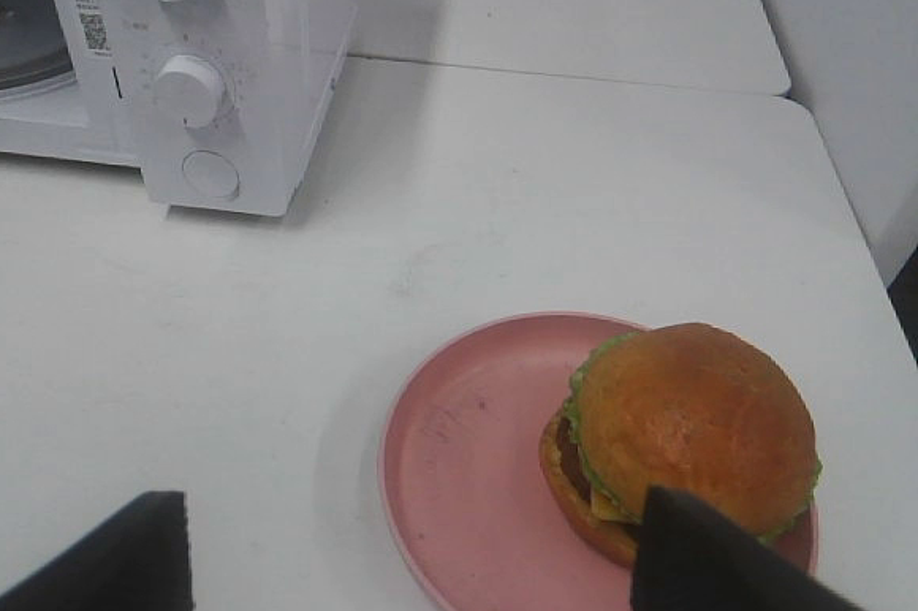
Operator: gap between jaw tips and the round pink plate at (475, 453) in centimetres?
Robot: 30
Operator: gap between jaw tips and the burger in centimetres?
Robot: 24
